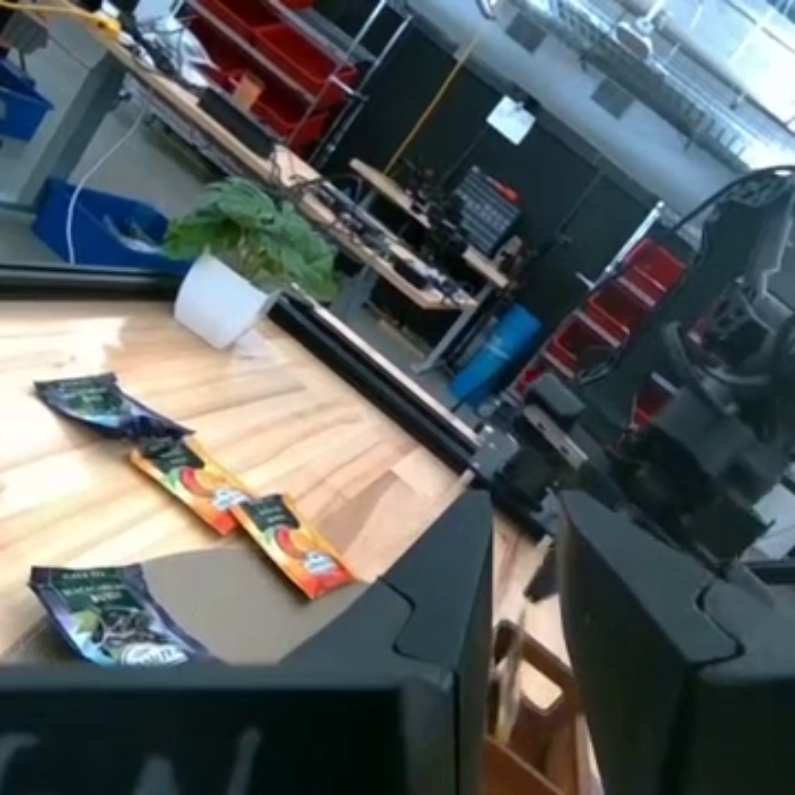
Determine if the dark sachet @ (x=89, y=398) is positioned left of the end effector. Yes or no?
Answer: Yes
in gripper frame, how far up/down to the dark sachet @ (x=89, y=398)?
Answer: Down: 8.9 cm
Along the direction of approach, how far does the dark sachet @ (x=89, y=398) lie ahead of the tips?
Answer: 31.0 cm
